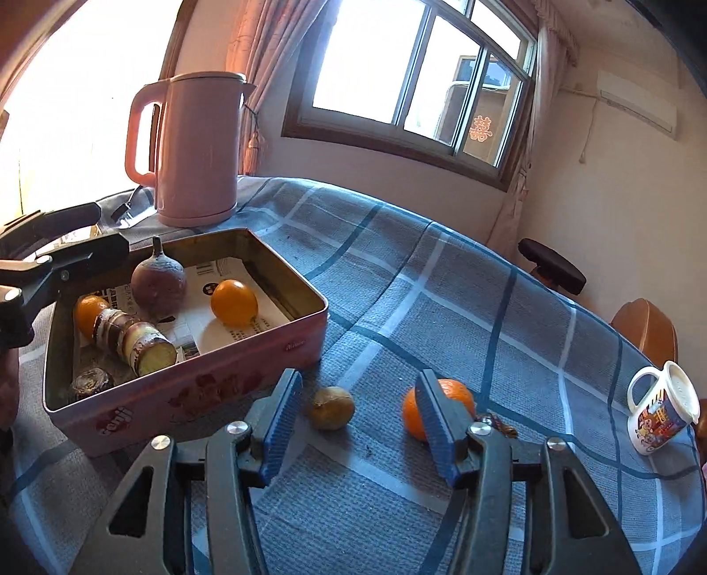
In this photo, the way the pink metal tin at (190, 393) must go, left or right, to reach the small brownish fruit at (331, 408) is right.
In order to be centred horizontally, the purple round fruit at (157, 281) would have to be shifted to the right.
Horizontal move in the image needed to bring the pink kettle to the small brownish fruit at (331, 408): right.
Along the image's vertical axis, the purple round fruit at (157, 281) is displaced from the pink kettle in this direction: down.
The pink kettle is the target; the vertical direction the pink metal tin at (190, 393) needs to travel in the image is up.
The vertical direction in the picture that takes the small brownish fruit at (331, 408) to the purple round fruit at (157, 281) is up.
